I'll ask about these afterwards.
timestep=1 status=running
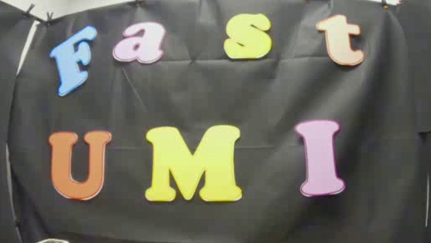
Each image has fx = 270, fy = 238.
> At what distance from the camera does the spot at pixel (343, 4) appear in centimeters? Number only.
102.6
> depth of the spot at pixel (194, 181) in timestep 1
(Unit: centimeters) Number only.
92.4
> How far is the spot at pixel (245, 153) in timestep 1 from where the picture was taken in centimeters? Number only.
92.9
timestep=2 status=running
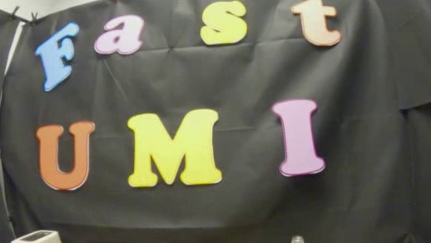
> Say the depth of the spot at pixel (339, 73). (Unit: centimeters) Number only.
91.8
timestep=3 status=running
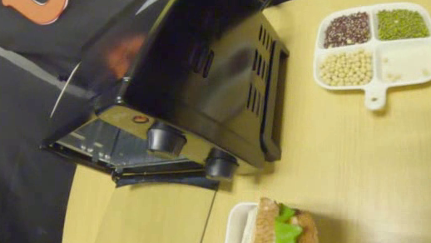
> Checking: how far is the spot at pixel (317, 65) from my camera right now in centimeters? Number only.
30.9
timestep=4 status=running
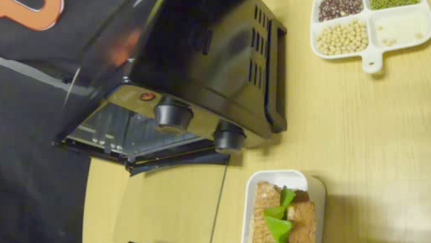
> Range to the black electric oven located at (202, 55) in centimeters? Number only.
24.2
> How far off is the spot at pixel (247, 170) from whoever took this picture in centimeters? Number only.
32.5
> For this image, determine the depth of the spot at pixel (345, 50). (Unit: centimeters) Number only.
27.2
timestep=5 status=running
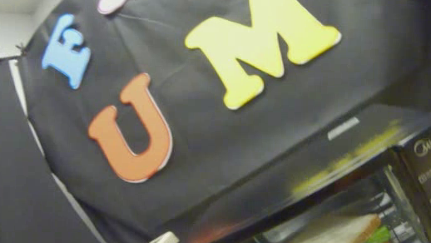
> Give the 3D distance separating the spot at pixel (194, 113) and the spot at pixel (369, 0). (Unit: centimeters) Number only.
57.7
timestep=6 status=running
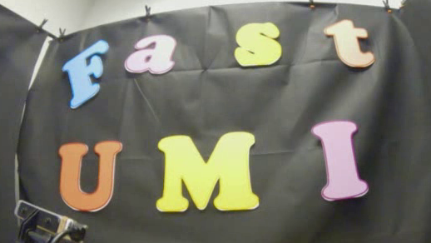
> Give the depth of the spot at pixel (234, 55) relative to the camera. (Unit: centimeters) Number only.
105.1
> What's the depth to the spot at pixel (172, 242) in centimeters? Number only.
80.6
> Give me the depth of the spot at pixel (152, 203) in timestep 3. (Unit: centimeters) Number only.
42.1
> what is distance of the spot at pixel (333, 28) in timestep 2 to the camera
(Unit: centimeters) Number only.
98.3
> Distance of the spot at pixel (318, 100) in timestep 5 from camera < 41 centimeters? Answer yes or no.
no
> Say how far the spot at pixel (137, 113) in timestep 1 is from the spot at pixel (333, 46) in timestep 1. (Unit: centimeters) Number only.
82.3
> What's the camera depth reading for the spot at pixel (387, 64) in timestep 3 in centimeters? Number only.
24.7
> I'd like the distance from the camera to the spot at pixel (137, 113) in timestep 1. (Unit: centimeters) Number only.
101.8
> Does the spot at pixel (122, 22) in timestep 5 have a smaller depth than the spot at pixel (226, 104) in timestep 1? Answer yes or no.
yes
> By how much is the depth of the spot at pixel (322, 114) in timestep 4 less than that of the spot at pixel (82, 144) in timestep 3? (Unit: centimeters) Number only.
16.3
